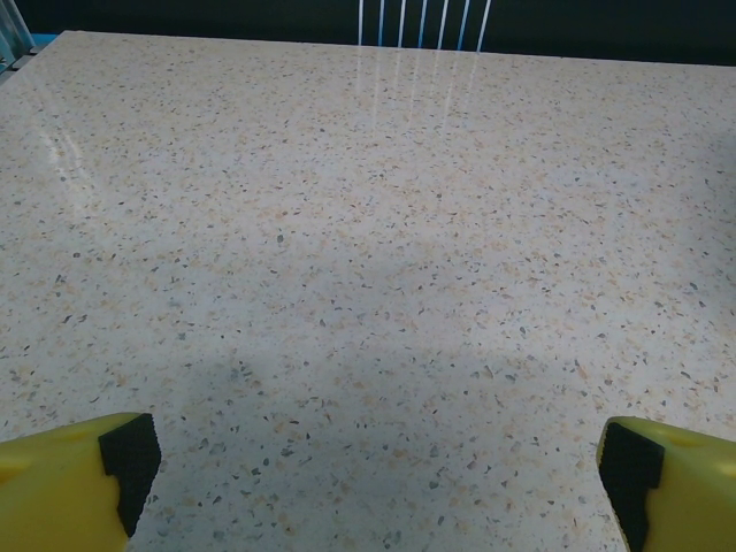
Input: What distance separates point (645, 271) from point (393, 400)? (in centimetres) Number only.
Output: 15.2
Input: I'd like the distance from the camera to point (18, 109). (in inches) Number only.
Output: 11.9
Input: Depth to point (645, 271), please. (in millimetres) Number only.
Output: 229
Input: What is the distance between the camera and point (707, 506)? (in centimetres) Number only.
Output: 6.4
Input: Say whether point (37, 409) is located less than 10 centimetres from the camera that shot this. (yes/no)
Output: no
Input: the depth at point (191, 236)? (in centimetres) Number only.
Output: 23.0
